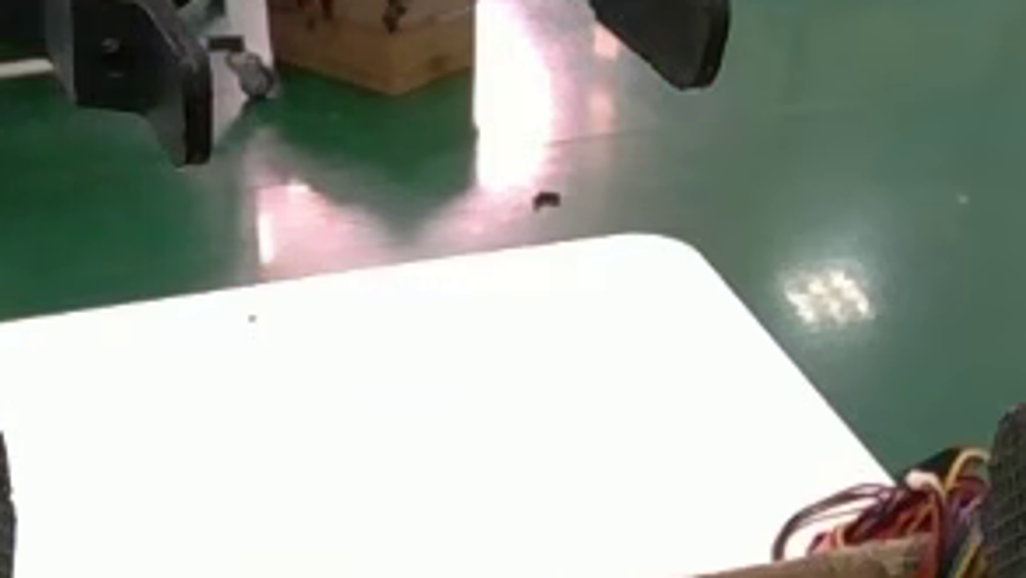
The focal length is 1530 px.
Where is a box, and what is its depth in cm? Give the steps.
Position in the image: (376, 15)
Edges: (270, 40), (475, 17)
Apparent size = sqrt((475 - 270)**2 + (40 - 17)**2) = 206 px
Actual size ~ 46.5 cm
Depth = focal length * actual size / apparent size = 1530 * 46.5 / 206 = 345.4 cm
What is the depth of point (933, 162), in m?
2.95
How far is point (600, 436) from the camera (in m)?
0.96
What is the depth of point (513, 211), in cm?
282.8
